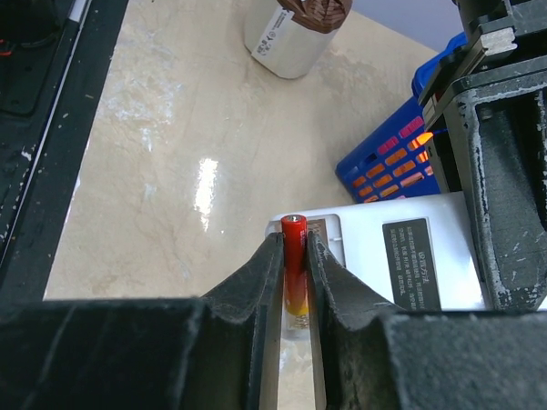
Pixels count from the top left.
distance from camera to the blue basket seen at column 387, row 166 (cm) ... 41.9
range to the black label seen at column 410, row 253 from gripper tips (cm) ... 4.6
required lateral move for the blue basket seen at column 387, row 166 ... right
